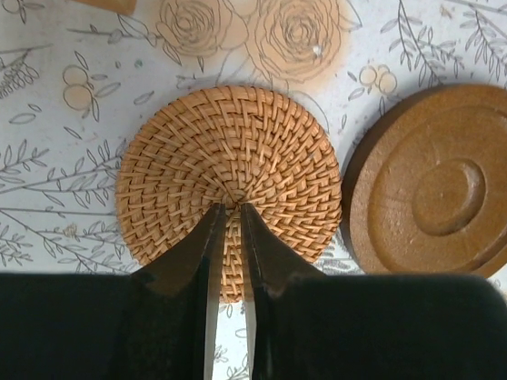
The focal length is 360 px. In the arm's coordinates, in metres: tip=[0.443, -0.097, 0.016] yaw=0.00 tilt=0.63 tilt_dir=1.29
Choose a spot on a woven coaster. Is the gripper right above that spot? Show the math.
Woven coaster: at (232, 145)
Where the gripper would land: (229, 209)
Error right in the picture ≈ 0.001 m
Error up in the picture ≈ 0.027 m
Picture right, in the arm's axes = (cos(yaw), sin(yaw)) = (cos(0.00), sin(0.00)) = (1.000, 0.000)
Picture up, in the arm's axes = (-sin(yaw), cos(yaw)) = (0.000, 1.000)
Move = error right × picture right + error up × picture up = 0.001 × (1.000, 0.000) + 0.027 × (0.000, 1.000) = (0.001, 0.027) m
New position = tip + move = (0.443, -0.097) + (0.001, 0.027) = (0.444, -0.070) m
Distance to move = √(0.001² + 0.027²) = 0.027 m
Lined up (within 0.02 m)? 0.027 ≥ 0.02, so no
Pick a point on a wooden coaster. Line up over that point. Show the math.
Wooden coaster: at (433, 186)
Where the gripper would land: (229, 209)
Error right in the picture ≈ 0.099 m
Error up in the picture ≈ 0.004 m
Picture right, in the arm's axes = (cos(yaw), sin(yaw)) = (cos(0.00), sin(0.00)) = (1.000, 0.000)
Picture up, in the arm's axes = (-sin(yaw), cos(yaw)) = (0.000, 1.000)
Move = error right × picture right + error up × picture up = 0.099 × (1.000, 0.000) + 0.004 × (0.000, 1.000) = (0.099, 0.004) m
New position = tip + move = (0.443, -0.097) + (0.099, 0.004) = (0.542, -0.093) m
Distance to move = √(0.099² + 0.004²) = 0.099 m
Already lined up (within 0.02 m)? 0.099 ≥ 0.02, so no
